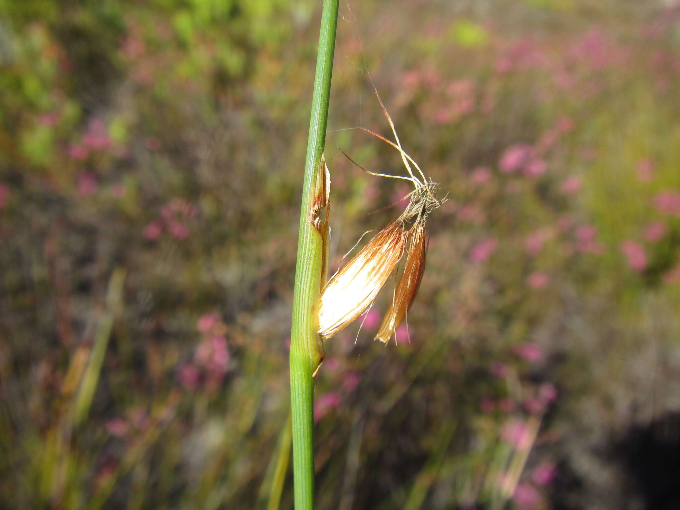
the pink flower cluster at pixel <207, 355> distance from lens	15 inches.
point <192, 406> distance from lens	15 inches.
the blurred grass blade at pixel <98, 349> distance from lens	12 inches.
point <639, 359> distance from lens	20 inches.
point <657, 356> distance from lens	21 inches.
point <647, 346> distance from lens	21 inches.
